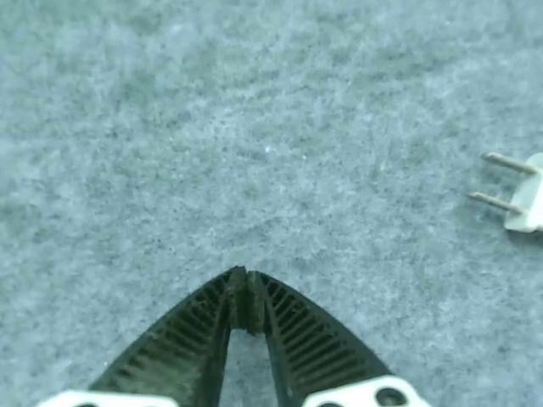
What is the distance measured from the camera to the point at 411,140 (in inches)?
4.82

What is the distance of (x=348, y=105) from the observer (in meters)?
0.12

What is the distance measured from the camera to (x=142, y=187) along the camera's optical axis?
129 millimetres

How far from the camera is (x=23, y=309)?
5.21 inches

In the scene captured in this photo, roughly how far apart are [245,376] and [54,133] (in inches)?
4.10

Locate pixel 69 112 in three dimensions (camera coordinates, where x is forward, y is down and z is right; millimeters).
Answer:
(130, -31, -72)

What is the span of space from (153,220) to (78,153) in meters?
0.03

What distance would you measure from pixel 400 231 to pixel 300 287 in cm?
3.7

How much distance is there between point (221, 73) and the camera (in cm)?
12.6

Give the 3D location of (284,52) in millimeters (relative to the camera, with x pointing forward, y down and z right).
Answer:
(124, -49, 1)

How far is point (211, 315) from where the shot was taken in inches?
3.94

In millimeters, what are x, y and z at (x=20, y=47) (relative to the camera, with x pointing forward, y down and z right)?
(130, -53, -89)

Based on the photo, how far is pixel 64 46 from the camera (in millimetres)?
129

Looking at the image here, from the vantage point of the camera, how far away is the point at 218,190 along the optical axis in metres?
0.13

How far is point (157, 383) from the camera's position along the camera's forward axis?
0.255 feet

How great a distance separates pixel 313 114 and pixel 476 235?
6.5 cm

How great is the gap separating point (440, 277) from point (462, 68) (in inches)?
2.63

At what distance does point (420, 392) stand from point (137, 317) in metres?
0.10
